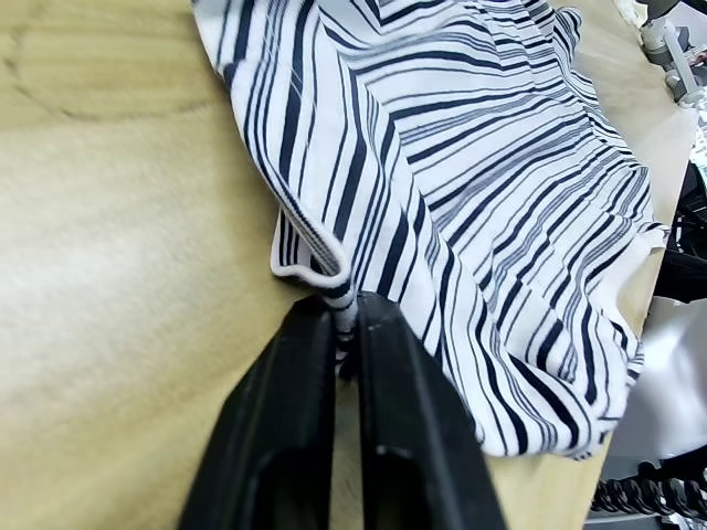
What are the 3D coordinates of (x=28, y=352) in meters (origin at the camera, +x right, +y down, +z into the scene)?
(-0.061, 0.013, 0.062)

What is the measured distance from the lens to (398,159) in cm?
12.5

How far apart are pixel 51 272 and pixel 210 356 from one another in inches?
1.43

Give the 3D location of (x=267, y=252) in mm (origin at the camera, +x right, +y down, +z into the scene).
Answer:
(-24, -8, 91)

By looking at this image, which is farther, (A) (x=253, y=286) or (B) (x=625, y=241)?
(B) (x=625, y=241)

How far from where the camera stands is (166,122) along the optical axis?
0.091 meters

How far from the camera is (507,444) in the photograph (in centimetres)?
11.3

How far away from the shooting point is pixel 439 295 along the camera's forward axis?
0.386 feet

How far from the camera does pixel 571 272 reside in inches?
7.12

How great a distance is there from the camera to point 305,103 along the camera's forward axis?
10.0 centimetres

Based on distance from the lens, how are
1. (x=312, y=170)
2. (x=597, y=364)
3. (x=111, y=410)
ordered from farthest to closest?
(x=597, y=364) > (x=312, y=170) > (x=111, y=410)

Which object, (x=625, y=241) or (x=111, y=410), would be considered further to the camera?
(x=625, y=241)

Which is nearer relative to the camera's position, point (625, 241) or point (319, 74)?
point (319, 74)

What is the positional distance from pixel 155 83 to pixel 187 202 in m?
0.035

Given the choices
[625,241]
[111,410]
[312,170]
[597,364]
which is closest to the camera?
[111,410]

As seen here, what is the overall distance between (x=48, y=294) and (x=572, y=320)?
0.189m

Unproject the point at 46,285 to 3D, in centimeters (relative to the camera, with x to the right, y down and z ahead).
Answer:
(-6.2, 0.0, 6.7)

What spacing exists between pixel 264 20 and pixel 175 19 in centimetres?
2.6

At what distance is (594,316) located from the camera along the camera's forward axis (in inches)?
6.69

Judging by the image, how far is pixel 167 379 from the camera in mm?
75

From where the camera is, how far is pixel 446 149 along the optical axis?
159 mm

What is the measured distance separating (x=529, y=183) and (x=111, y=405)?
0.212 meters

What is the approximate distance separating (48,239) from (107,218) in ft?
0.040
